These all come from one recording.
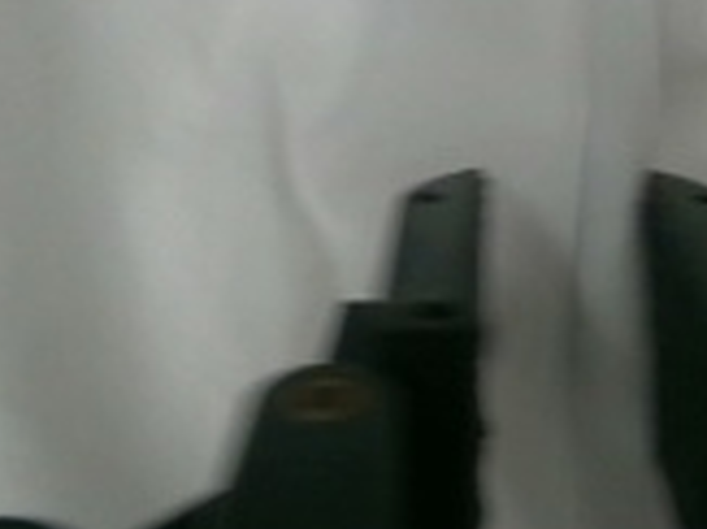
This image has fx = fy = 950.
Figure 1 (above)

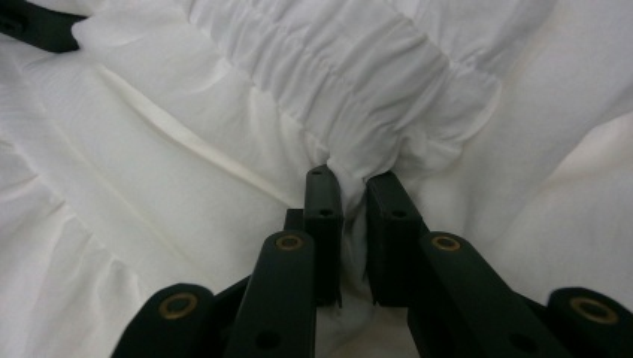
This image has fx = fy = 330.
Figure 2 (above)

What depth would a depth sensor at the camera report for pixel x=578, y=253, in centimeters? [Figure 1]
About 10.8 cm

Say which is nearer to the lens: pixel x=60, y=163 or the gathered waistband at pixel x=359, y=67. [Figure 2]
The gathered waistband at pixel x=359, y=67

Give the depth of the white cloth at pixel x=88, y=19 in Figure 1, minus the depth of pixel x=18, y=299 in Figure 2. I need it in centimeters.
4.0 cm

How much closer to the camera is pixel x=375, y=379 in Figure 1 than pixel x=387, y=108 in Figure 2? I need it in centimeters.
3.2 cm

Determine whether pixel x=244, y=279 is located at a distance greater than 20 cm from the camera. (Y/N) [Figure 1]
N

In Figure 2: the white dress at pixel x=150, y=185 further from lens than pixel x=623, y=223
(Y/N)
Y

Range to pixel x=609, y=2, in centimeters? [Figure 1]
About 13.5 cm

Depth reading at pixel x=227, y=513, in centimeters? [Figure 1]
About 6.4 cm

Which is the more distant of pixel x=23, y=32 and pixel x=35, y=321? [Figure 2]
Pixel x=23, y=32

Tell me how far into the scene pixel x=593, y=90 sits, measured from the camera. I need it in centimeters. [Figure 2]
About 9.9 cm

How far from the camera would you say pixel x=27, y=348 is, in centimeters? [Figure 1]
About 13.4 cm

